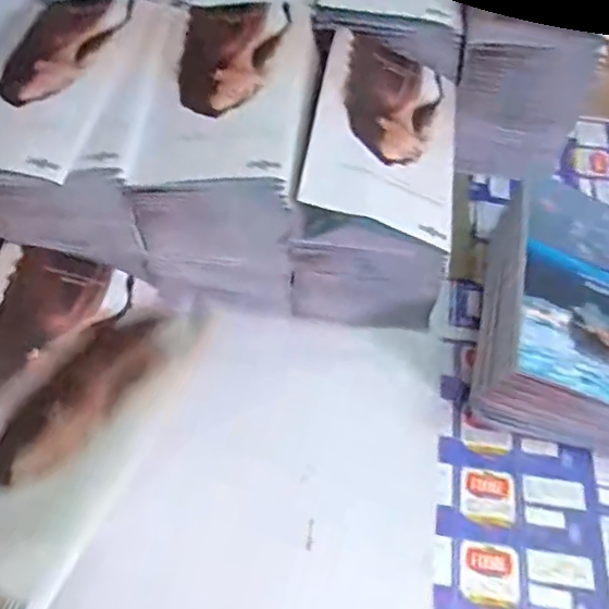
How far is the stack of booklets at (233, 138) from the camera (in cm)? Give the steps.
Edge pixels: (243, 3), (211, 298)
Real span ≈ 22.0 cm
Span in the image = sqrt((243 - 211)^2 + (298 - 3)^2) = 297 px
Focal length ≈ 630 px
Distance from the camera = focal length * real span / span in the image = 630 * 22.0 / 297 = 46.7 cm
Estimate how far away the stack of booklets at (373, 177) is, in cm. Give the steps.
Edge pixels: (381, 37), (351, 325)
Real span ≈ 21.8 cm
Span in the image = sqrt((381 - 351)^2 + (325 - 37)^2) = 290 px
Distance from the camera = focal length * real span / span in the image = 630 * 21.8 / 290 = 47.4 cm
